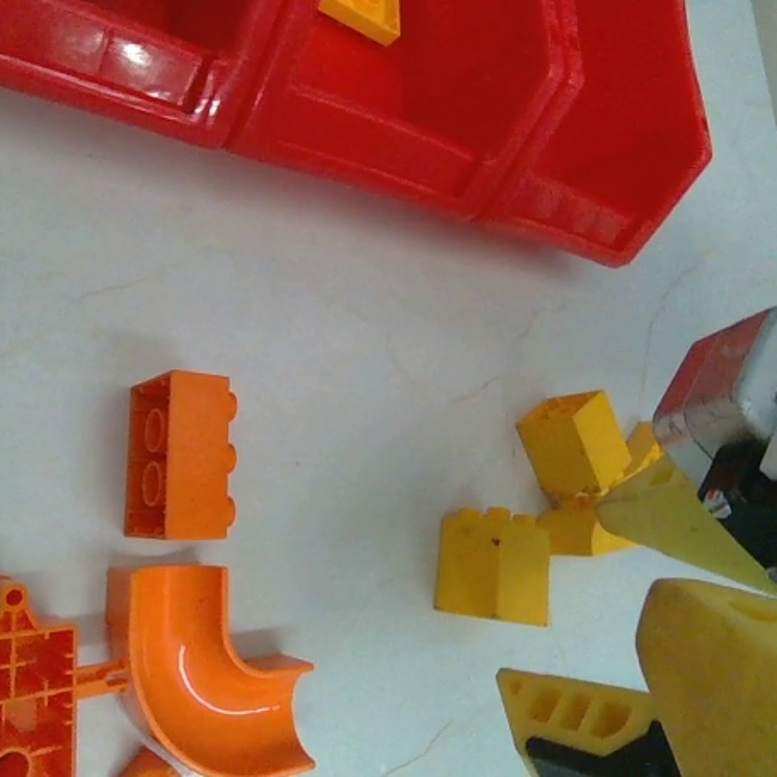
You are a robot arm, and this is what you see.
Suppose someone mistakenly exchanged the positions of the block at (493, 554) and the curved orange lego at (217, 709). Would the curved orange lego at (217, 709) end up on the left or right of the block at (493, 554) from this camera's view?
right
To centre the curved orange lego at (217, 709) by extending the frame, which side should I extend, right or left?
left
